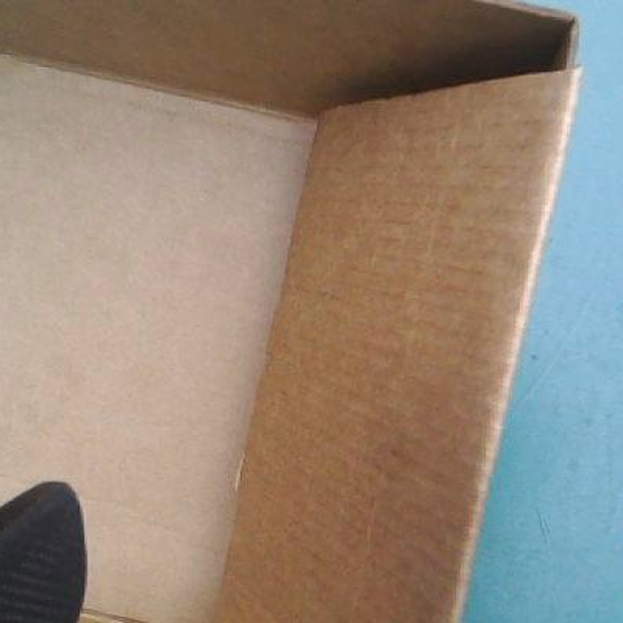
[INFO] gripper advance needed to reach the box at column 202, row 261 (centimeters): 15.1
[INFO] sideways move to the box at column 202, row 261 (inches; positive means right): -2.2
